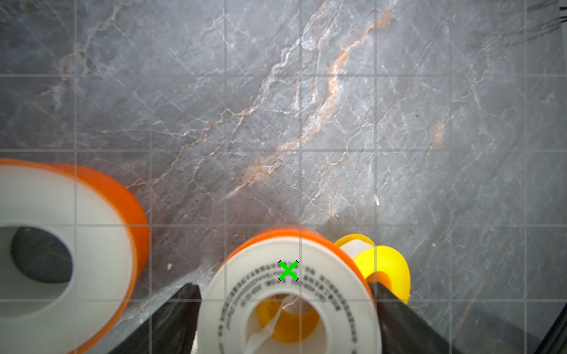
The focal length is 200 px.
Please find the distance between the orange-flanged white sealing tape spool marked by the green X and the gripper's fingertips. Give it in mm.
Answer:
30mm
